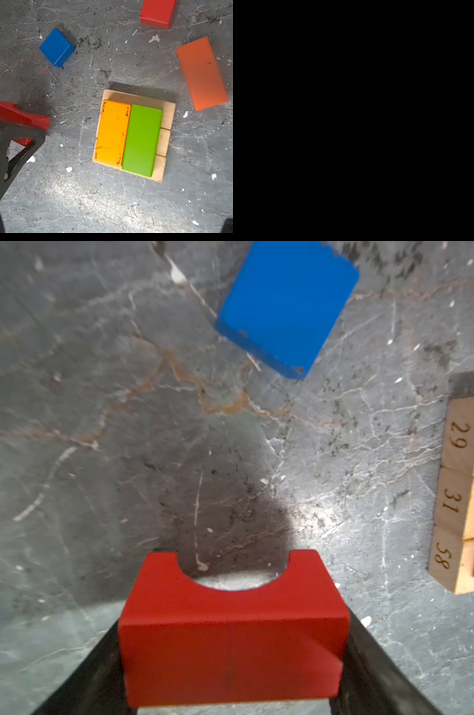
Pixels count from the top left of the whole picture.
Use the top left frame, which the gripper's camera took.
<question>How wide is the tower at (x=128, y=142) where the fingers would close on it in millimeters?</question>
<answer>Around 70 millimeters</answer>
